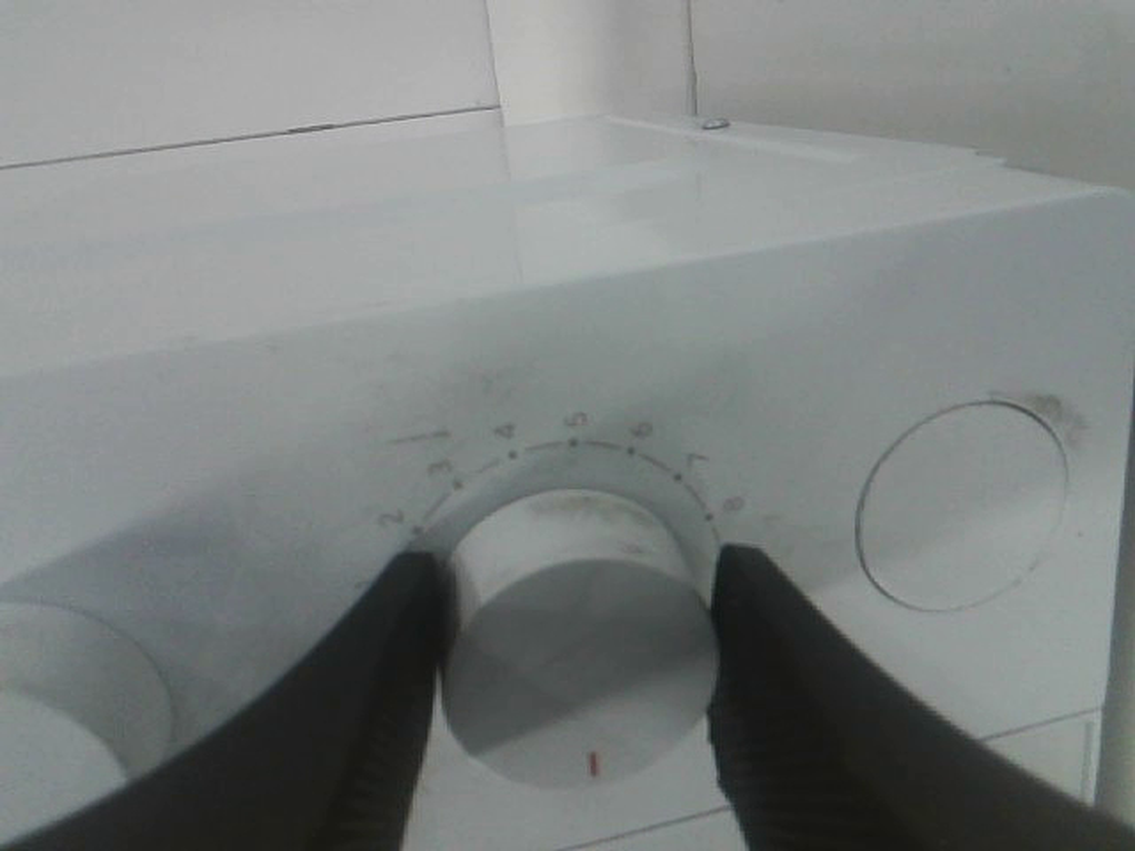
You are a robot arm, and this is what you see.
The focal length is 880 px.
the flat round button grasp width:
3.6cm
